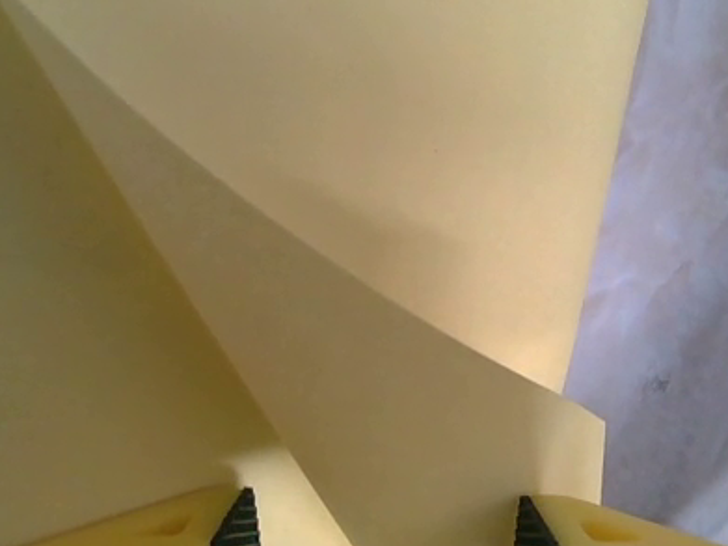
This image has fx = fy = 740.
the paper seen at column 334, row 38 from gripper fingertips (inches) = 2.4
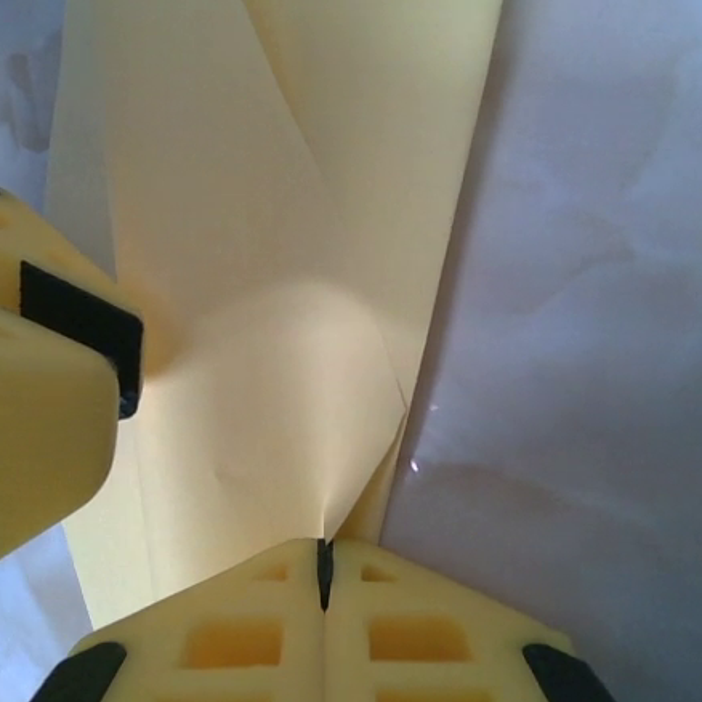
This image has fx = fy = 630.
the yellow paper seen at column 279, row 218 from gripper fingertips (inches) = 2.1
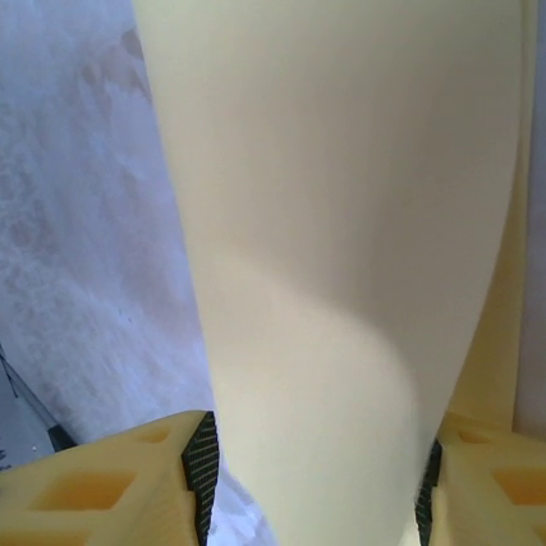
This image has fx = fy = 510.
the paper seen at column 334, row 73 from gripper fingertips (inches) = 2.6
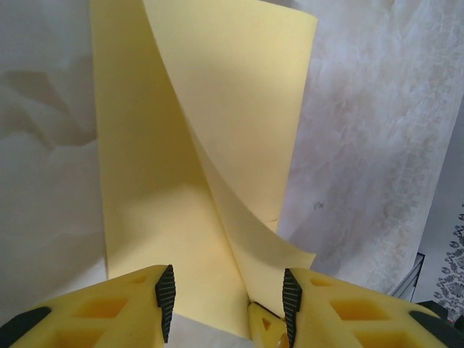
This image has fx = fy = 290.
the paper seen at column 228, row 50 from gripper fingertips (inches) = 3.4
